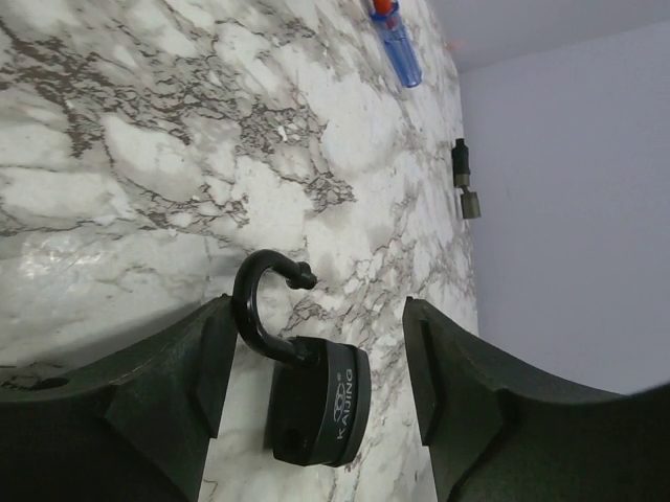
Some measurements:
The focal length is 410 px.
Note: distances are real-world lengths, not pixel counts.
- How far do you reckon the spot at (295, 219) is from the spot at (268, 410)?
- 94mm
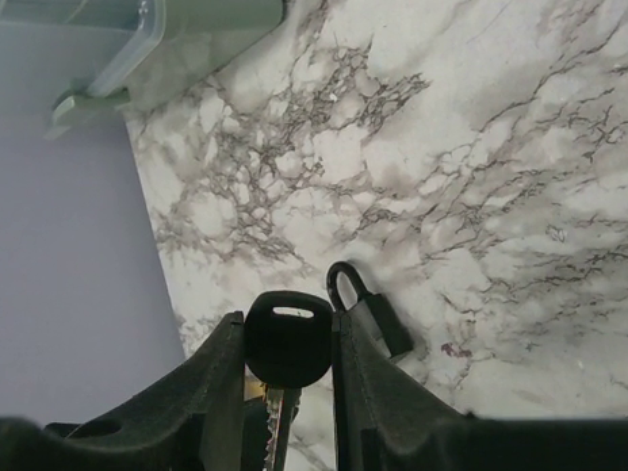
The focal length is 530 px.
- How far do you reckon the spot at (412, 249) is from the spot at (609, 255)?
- 131mm
